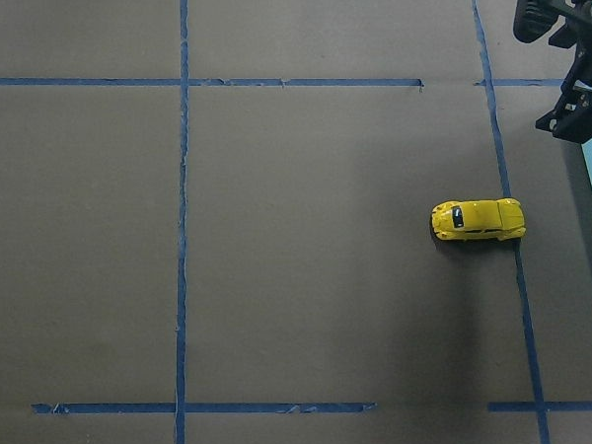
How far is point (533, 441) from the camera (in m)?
0.75
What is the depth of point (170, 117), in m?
0.88
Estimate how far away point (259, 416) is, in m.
0.76
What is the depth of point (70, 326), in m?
0.79
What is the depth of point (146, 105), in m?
0.89
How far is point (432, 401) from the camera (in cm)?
76.2
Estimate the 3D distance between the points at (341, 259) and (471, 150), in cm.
22.1
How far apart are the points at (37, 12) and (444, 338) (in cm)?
65.9
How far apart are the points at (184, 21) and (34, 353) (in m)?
0.47
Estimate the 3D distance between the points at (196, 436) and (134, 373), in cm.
9.5
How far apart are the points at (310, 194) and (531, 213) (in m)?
0.27
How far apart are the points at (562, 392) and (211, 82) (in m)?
0.54
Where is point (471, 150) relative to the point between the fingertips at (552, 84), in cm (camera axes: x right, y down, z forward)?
-0.7, 6.1, 18.6
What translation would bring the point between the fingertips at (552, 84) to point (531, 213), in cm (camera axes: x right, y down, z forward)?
5.4, 13.8, 15.4
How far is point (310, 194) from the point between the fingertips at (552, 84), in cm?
29.3
